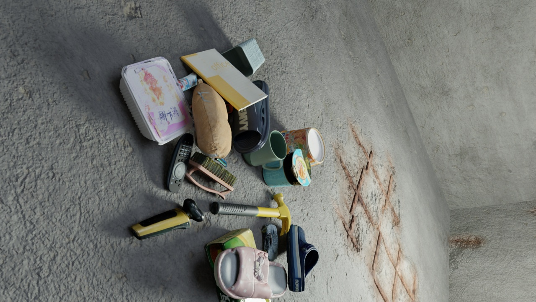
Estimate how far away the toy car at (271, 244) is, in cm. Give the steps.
Edges: (269, 223), (271, 261)
True size parallel to the image plane ≈ 10.6 cm
Apparent size = √((271 − 269)² + (261 − 223)²) = 38 px
Focal length ≈ 380 px
Distance = focal length × true size / apparent size = 380 × 10.6 / 38 = 106.0 cm
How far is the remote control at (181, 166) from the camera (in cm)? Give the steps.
Edges: (187, 133), (171, 192)
True size parallel to the image plane ≈ 13.6 cm
Apparent size = √((187 − 171)² + (192 − 133)²) = 61 px
Distance = focal length × true size / apparent size = 380 × 13.6 / 61 = 84.7 cm
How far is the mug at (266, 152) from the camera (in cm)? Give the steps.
Edges: (247, 163), (283, 135)
True size parallel to the image plane ≈ 12.9 cm
Apparent size = √((283 − 247)² + (163 − 135)²) = 46 px
Distance = focal length × true size / apparent size = 380 × 12.9 / 46 = 106.6 cm
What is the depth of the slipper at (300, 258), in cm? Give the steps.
Edges: (298, 226), (298, 291)
True size parallel to the image plane ≈ 18.5 cm
Apparent size = 291 − 226 = 65 px
Distance = focal length × true size / apparent size = 380 × 18.5 / 65 = 108.2 cm
